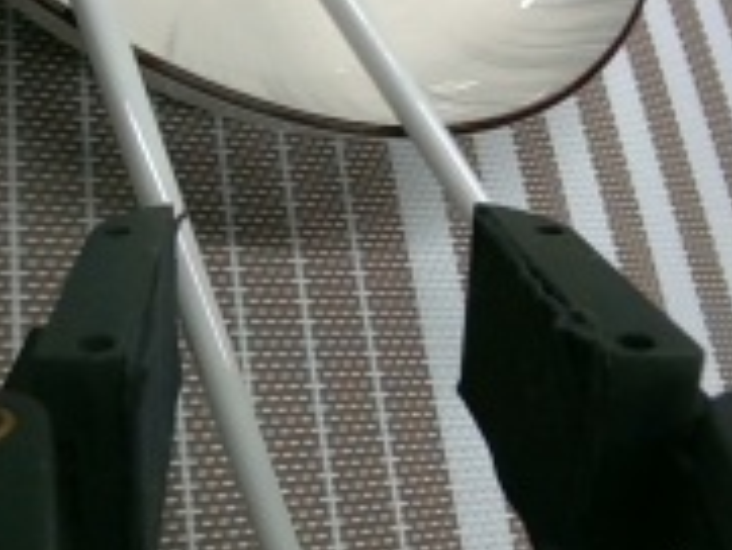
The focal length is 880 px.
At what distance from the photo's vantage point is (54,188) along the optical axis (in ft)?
0.460

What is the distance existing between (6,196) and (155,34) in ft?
0.125

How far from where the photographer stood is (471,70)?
0.582 feet

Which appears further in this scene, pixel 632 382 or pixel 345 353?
pixel 345 353

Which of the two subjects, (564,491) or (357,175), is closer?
(564,491)

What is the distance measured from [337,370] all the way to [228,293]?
24 millimetres

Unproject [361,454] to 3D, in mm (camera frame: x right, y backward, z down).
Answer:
(-1, -156, 31)

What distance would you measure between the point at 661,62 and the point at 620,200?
49 millimetres

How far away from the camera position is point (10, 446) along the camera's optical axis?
0.063 meters

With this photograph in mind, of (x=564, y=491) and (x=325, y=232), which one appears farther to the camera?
(x=325, y=232)

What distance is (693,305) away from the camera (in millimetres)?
213

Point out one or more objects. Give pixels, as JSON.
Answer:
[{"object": "chopsticks", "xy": [147, 143]}]

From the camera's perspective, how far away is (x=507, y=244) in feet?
0.310

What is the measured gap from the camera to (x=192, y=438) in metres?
0.141

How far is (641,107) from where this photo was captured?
0.227 metres

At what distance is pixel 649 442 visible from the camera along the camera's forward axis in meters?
0.077

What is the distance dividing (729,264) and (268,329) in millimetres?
127

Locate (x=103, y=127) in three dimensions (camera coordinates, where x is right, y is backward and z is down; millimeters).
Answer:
(-46, -148, -26)
